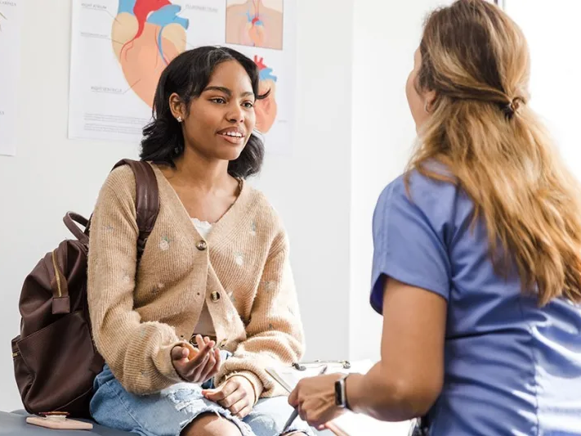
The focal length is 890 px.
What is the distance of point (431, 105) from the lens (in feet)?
4.60

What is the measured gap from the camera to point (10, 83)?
286 cm

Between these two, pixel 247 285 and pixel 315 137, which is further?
pixel 315 137

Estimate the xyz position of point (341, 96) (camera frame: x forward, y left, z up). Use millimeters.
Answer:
(3415, -198, 469)

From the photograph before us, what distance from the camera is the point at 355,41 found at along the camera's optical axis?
3658mm

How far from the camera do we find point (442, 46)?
1365 millimetres

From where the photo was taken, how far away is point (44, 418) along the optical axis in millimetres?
1999

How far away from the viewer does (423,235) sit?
124 cm

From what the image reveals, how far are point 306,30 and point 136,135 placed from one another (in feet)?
2.60

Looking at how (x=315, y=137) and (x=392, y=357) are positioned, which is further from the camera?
(x=315, y=137)

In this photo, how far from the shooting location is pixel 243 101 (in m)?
2.31

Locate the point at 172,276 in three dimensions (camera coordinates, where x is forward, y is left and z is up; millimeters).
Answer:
(2112, 281, -139)

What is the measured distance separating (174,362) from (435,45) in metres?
0.88

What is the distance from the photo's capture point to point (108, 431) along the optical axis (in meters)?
1.92

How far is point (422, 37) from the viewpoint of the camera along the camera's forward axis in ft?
4.61

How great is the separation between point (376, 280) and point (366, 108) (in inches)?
96.9

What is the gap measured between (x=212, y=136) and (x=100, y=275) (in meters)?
0.48

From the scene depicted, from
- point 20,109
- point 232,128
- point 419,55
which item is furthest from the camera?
point 20,109

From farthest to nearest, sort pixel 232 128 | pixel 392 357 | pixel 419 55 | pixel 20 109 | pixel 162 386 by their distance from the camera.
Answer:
pixel 20 109 > pixel 232 128 > pixel 162 386 > pixel 419 55 > pixel 392 357

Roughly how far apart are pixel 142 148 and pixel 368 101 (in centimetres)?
150

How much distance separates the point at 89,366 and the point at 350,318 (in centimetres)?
163

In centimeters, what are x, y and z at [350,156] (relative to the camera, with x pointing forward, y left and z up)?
(344, -23, 24)

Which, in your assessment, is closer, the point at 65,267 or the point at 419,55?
the point at 419,55
